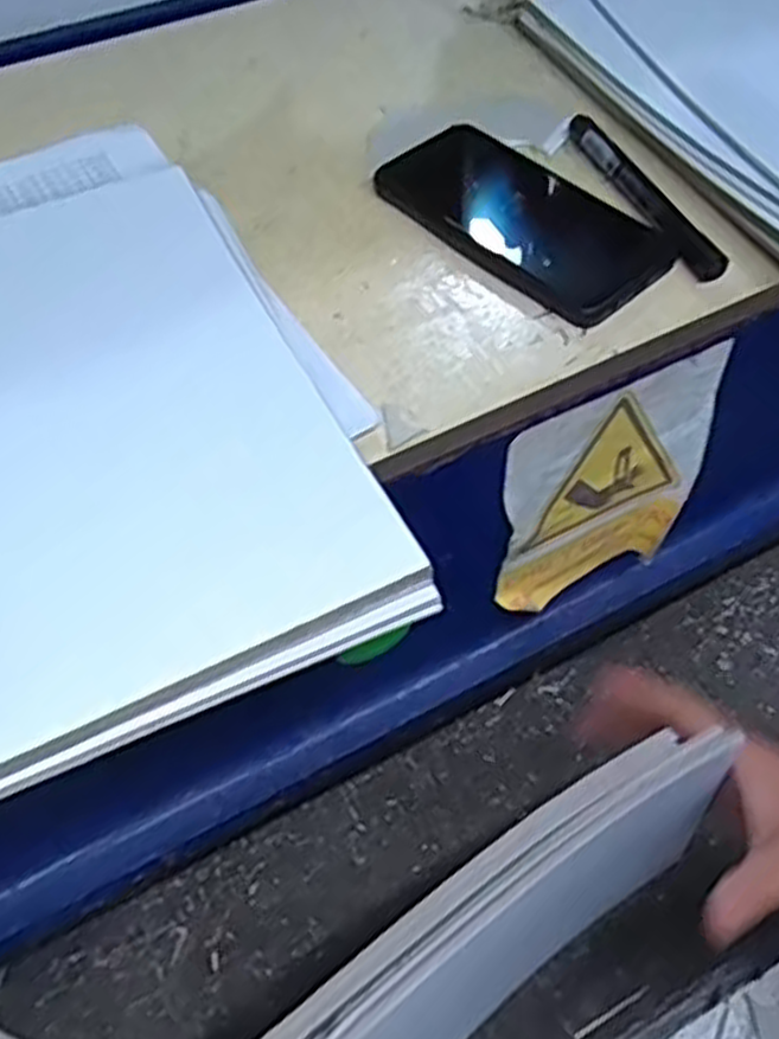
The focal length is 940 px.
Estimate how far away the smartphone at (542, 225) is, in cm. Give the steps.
Edge pixels: (399, 155), (640, 292)
True size parallel to the image plane ≈ 14.9 cm
Size in the image = √((640 − 399)² + (292 − 155)²) = 277 px
Distance from the camera = focal length × true size / size in the image = 940 × 14.9 / 277 = 50.6 cm
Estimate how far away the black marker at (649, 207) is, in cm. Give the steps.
Edge pixels: (569, 122), (720, 277)
True size parallel to the image plane ≈ 11.7 cm
Size in the image = √((720 − 569)² + (277 − 122)²) = 216 px
Distance from the camera = focal length × true size / size in the image = 940 × 11.7 / 216 = 50.9 cm
